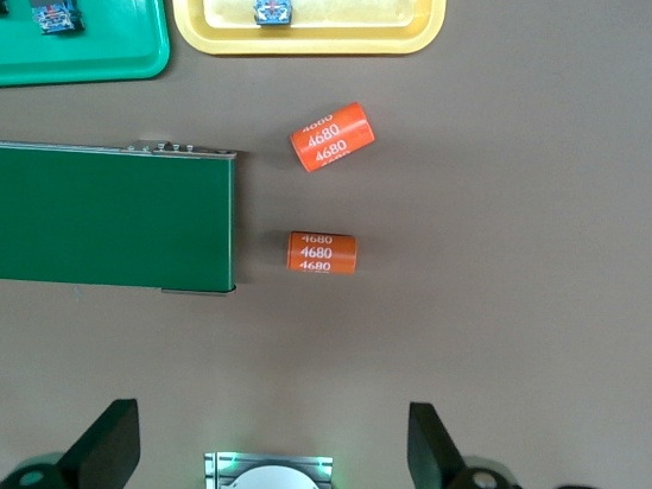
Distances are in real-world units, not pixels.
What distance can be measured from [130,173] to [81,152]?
0.167ft

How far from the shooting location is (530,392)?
26.17 inches

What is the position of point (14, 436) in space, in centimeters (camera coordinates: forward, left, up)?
(67.4, 47.4, -29.2)

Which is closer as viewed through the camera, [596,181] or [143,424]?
[596,181]

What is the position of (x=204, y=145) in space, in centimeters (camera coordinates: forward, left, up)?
(52.0, 13.9, 11.3)

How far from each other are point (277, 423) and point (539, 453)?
0.41 metres

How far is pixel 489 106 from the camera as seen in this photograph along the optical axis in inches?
20.22

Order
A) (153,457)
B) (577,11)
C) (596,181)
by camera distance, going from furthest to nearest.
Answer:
(153,457)
(596,181)
(577,11)

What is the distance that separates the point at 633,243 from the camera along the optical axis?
0.58 metres

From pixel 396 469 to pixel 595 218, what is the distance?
465 mm

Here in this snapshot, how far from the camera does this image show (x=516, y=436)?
696 mm

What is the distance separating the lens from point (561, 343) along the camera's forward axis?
0.63 meters

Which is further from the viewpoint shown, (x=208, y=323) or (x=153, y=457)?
(x=153, y=457)

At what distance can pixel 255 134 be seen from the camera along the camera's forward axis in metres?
0.52

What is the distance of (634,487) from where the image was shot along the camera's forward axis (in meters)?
0.74

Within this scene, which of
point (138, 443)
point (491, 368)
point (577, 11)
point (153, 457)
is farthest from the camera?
point (153, 457)

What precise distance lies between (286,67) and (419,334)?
37.7 centimetres

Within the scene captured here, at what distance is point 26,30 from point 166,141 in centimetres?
17.8

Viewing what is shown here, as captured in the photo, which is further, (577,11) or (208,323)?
(208,323)

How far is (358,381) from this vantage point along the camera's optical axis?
651 mm

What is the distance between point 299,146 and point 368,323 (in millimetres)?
258

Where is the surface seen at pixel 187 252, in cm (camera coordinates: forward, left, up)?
(49.4, 15.1, -0.8)

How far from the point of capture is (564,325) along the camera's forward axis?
623 millimetres
